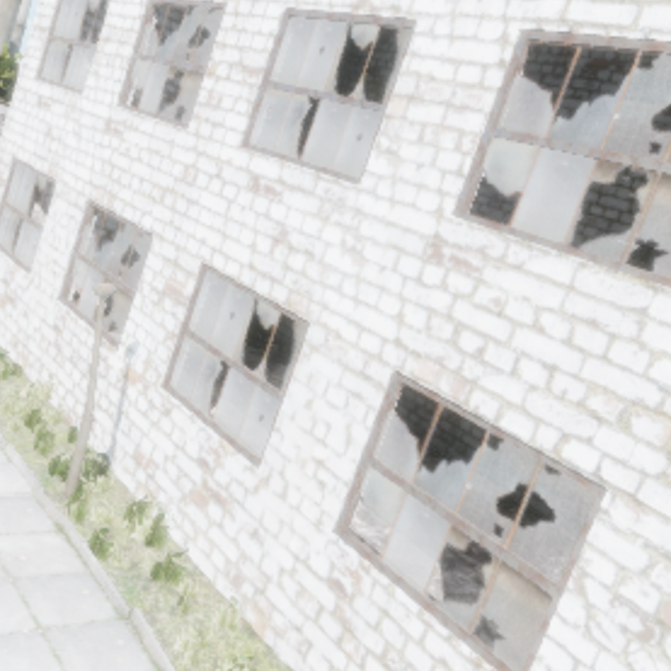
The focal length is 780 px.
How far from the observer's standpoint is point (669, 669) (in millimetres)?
6298

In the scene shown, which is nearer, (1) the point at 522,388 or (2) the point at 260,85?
(1) the point at 522,388

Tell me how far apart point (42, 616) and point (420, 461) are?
1103 centimetres

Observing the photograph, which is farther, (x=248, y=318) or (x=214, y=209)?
(x=248, y=318)

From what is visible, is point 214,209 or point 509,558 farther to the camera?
point 214,209

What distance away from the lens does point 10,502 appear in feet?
36.3

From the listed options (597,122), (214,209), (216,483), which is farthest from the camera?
(597,122)

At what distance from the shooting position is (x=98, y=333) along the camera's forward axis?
11126 millimetres

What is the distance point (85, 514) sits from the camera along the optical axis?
11011 mm

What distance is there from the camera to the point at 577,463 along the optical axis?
7.13 metres

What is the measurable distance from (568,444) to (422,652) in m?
2.76

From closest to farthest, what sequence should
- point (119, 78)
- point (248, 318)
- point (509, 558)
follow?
point (509, 558) → point (119, 78) → point (248, 318)

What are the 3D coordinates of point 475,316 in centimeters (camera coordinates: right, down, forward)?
(151, -21, 821)

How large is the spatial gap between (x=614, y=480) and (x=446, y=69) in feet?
16.6

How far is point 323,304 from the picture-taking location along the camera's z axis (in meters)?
9.97

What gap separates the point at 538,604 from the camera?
1284 cm

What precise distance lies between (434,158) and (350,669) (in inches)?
233

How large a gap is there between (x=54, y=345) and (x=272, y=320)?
35.1 ft

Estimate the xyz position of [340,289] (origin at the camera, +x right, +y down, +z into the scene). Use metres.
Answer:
(0.08, -0.59, 9.78)

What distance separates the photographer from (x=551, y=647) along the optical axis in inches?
278

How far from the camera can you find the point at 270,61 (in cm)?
1164

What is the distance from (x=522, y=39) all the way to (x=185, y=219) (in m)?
6.34

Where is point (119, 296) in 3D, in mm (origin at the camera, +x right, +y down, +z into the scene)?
(-6150, -1128, 22451)
